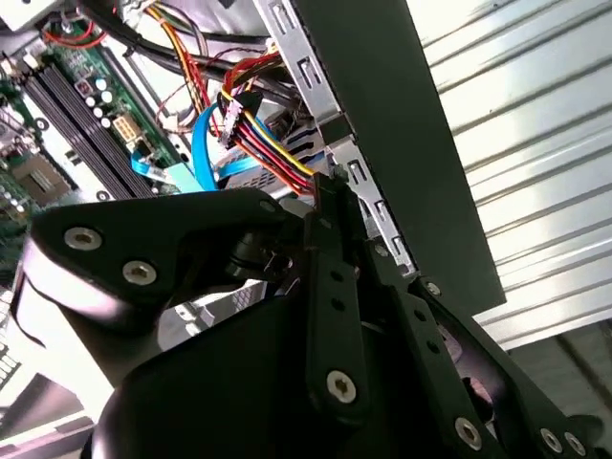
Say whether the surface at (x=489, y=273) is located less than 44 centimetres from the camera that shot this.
Yep
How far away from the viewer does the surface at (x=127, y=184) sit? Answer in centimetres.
33.3 centimetres
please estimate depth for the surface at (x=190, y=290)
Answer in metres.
0.105 metres
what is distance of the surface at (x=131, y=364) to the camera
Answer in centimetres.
6.9 centimetres
